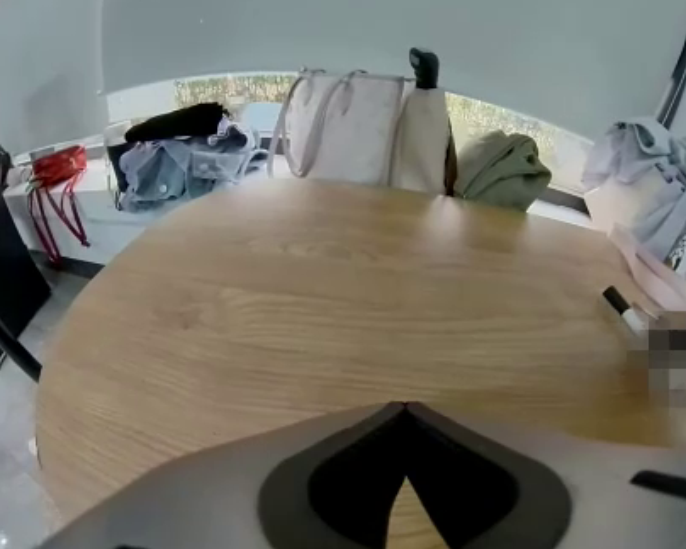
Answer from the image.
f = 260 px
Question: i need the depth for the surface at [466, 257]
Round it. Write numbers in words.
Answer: twenty-seven centimetres

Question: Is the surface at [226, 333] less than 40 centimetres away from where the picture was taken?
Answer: yes

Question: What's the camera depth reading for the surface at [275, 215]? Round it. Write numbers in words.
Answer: thirty-three centimetres

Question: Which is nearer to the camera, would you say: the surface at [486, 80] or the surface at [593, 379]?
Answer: the surface at [593, 379]

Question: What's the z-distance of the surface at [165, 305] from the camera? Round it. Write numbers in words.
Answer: twenty-one centimetres

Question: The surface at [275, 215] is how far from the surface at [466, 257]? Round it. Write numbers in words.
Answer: twenty-four centimetres

